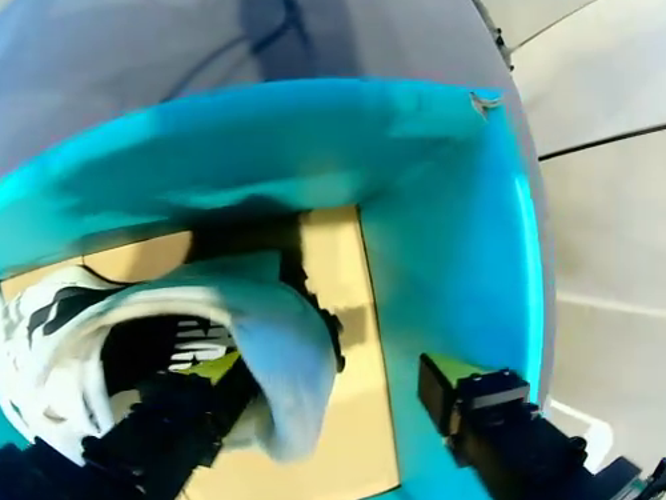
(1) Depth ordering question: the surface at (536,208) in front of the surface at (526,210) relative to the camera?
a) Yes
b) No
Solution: b
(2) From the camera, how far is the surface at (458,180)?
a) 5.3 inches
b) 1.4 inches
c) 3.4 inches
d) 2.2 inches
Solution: c
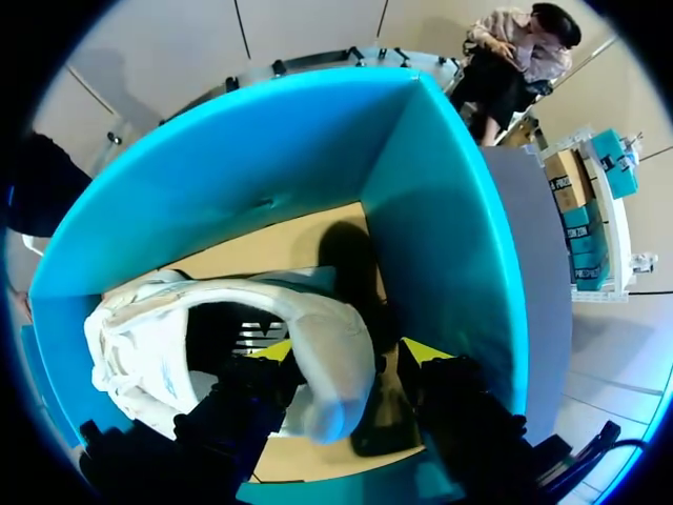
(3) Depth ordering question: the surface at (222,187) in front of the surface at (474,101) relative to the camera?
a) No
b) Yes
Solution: b
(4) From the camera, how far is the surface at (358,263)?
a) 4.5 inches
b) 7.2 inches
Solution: b
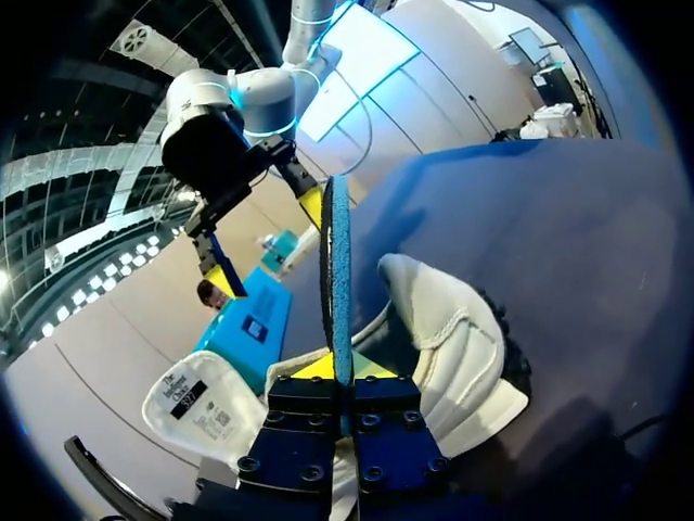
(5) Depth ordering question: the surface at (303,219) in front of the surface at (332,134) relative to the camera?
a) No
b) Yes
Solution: a
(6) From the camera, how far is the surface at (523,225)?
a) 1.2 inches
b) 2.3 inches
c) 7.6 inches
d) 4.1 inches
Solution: c
